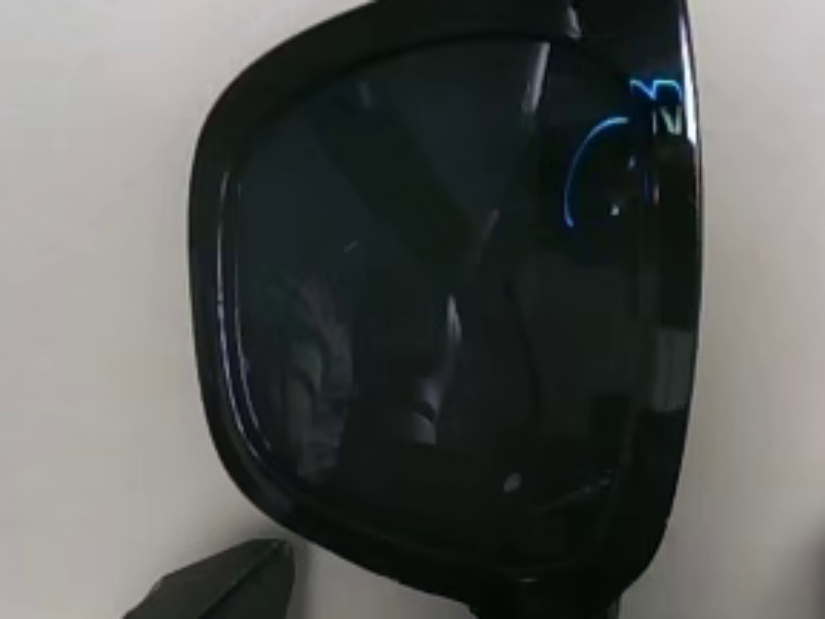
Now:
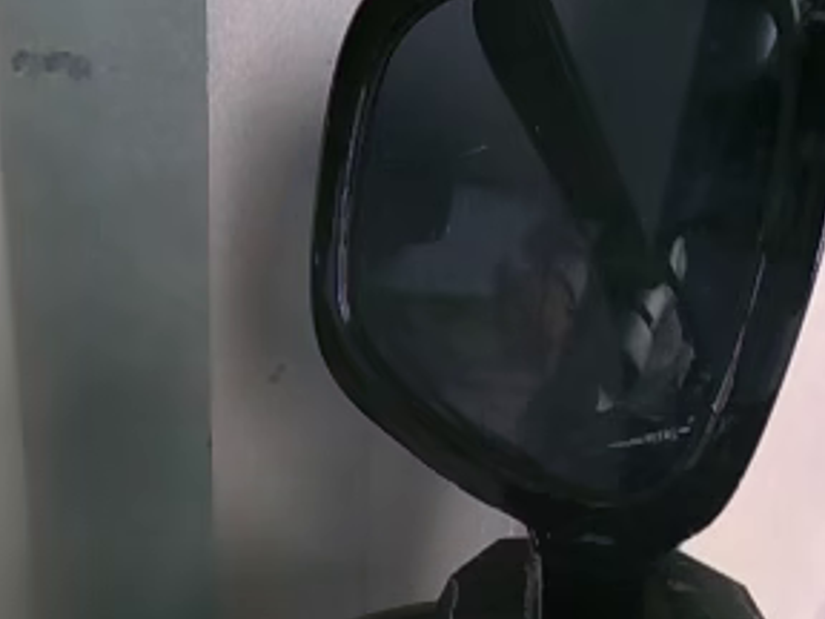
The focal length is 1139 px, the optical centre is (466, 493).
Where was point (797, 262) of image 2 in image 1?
on the gripper
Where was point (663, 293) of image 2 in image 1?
moved
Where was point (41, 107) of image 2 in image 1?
out of view
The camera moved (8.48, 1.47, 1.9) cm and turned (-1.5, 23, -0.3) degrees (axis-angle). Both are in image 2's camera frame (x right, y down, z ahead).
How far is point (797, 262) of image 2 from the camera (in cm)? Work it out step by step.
Match in image 1: it moves with the camera, so can't triangulate
Depth ≈ 11.0 cm
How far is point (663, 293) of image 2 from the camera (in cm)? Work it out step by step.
Match in image 1: it moved, so can't triangulate
Depth ≈ 11.5 cm
